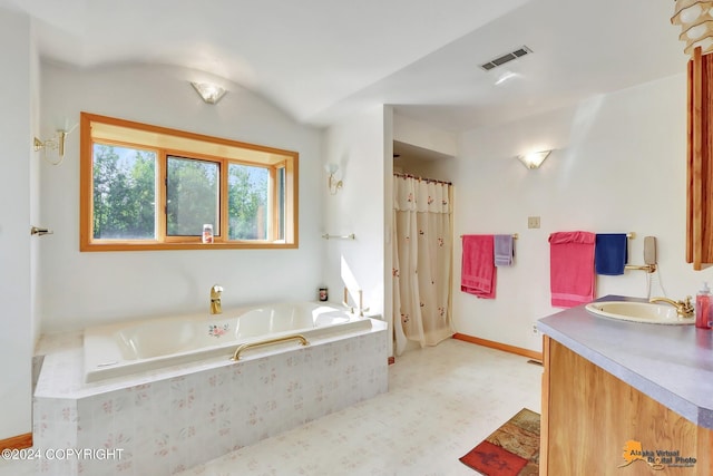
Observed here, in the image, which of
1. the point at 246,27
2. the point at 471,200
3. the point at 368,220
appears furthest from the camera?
the point at 471,200

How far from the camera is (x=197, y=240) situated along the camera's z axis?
2990 millimetres

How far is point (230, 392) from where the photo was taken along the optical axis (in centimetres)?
177

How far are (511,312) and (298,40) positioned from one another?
3.09m

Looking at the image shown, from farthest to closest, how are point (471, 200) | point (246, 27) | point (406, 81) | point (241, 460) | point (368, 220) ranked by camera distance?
point (471, 200)
point (368, 220)
point (406, 81)
point (246, 27)
point (241, 460)

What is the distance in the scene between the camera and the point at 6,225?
1.73 m

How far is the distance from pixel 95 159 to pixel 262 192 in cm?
139

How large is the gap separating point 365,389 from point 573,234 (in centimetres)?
219

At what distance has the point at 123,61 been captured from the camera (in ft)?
7.98

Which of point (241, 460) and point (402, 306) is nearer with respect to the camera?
point (241, 460)

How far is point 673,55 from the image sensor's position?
2.15m

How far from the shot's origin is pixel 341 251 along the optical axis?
11.0 feet

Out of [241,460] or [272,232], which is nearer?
[241,460]

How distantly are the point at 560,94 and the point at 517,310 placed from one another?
6.59ft

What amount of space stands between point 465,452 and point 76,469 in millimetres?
1820

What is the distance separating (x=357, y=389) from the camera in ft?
7.50

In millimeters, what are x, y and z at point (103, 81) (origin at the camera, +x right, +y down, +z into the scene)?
(-1851, -1139, 2396)

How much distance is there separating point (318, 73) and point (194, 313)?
2197 mm

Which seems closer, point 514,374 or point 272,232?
point 514,374

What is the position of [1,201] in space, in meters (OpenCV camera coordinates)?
(-1.86, -0.19, 1.72)

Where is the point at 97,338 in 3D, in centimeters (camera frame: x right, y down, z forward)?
(-162, 63, 205)

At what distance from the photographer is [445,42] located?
79.7 inches

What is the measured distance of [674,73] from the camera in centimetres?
238
